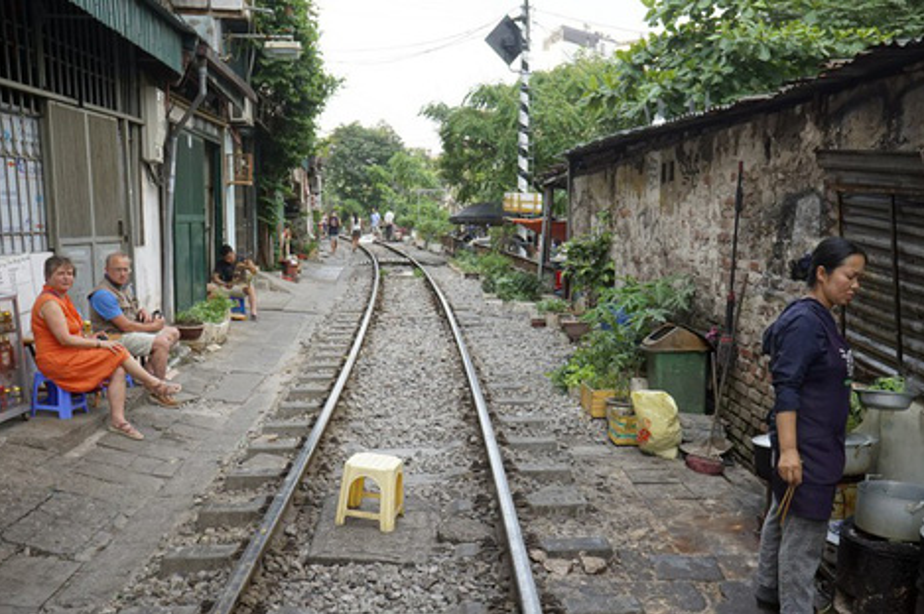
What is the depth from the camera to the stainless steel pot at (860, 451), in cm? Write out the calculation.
Opposite edges: (862, 431), (856, 477)
True span across the line of sight ~ 25.7 cm
Span in pixels = sqrt((862 - 856)**2 + (477 - 431)**2) = 46 px
Focal length ~ 870 px
Distance from the camera = focal length * true span / span in pixels = 870 * 25.7 / 46 = 486.1 cm
